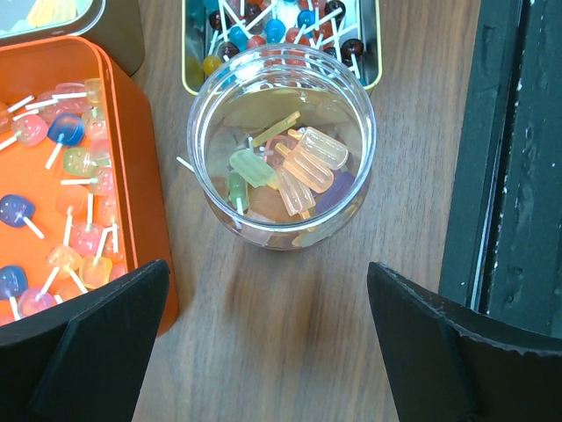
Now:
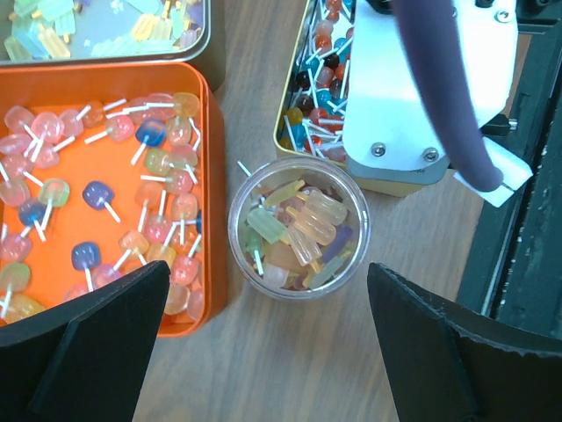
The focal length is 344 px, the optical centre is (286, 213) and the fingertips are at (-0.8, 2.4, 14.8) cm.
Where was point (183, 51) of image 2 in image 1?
[74, 22]
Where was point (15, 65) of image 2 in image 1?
out of view
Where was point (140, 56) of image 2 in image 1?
[25, 35]
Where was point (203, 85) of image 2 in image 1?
[102, 60]
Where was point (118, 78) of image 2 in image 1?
[17, 71]
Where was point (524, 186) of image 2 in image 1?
[502, 130]
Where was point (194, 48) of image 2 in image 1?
[87, 17]
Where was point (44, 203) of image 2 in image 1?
out of view
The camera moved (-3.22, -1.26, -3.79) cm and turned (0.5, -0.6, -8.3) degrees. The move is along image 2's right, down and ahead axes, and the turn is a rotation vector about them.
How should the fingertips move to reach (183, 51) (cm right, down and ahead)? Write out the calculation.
In image 1: (74, 22)
Lens distortion: small
Without the rotation = (74, 22) rotated by (-0.5, 0.6, 8.3) degrees = (109, -1)
Parallax in x = 109 - 183 = -74 px
Pixels from centre = 109 - 286 = -177 px
Depth = (focal length · move right - pixels from centre · move ahead) / parallax = (344 · (-3.22) - (-177) · (-3.79)) / (-74) = (-1107.68 - 670.83) / (-74) = -1778.51 / (-74) = 24.0 cm
Right of the camera ≈ -7.3 cm
Down from the camera ≈ -11.5 cm
Offset = (right, down, depth) - fingertips = (-7.3, -11.5, 24.0) - (-0.8, 2.4, 14.8) = (-6.5, -13.9, 9.2) cm
If I closed now, would that point be between the fingertips? no
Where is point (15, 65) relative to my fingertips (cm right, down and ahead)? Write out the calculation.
In image 1: out of view, so can't triangulate
Depth by eye ≈ 23.5 cm
Right of the camera ≈ -18.8 cm
Down from the camera ≈ -10.3 cm
Offset = (right, down, depth) - fingertips = (-18.8, -10.3, 23.5) - (-0.8, 2.4, 14.8) = (-18.0, -12.7, 8.7) cm
If I closed now, would that point be between the fingertips? no
